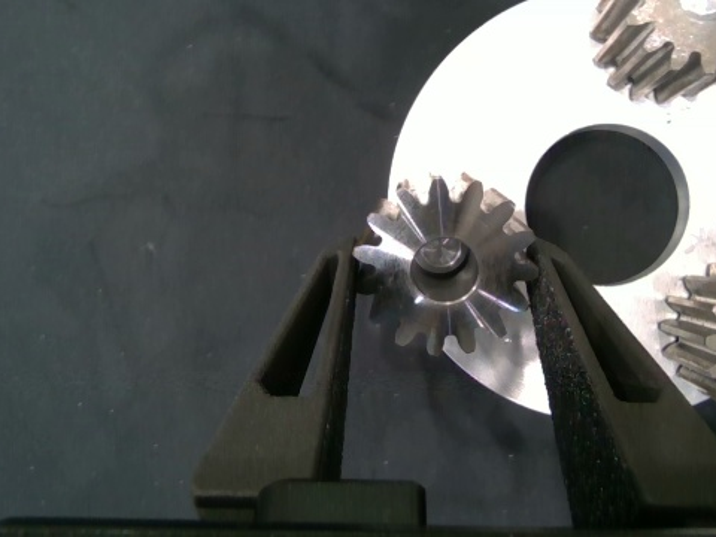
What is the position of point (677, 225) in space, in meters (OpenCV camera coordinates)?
(0.103, -0.014, 0.146)

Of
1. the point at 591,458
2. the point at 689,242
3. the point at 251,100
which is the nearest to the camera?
the point at 591,458

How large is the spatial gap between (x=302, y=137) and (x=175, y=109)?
4.6cm

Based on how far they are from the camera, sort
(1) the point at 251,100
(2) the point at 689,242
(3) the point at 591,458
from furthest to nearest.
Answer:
(1) the point at 251,100 → (2) the point at 689,242 → (3) the point at 591,458

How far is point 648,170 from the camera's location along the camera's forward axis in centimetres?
14.8

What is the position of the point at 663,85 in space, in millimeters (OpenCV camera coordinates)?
(91, -54, 135)

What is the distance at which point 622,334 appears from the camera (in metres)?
0.086

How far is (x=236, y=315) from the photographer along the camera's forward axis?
0.561 ft

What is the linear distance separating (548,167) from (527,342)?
0.187 ft

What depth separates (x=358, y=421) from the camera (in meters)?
0.166

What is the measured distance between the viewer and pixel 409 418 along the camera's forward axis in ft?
0.537

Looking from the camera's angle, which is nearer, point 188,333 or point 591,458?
point 591,458

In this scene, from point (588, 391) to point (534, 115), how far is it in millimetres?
100

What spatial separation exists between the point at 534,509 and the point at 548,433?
27 mm

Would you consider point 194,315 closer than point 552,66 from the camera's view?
No

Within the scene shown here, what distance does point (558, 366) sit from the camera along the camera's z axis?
0.316 feet

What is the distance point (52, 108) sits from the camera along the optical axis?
179mm

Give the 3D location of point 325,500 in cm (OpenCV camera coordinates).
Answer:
(-0.4, 2.9, 6.2)

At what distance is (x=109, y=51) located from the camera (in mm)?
175

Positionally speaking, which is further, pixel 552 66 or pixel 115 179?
pixel 115 179

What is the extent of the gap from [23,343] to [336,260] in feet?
0.457

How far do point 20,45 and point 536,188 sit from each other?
0.612 feet

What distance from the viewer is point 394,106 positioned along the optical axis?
6.32 inches
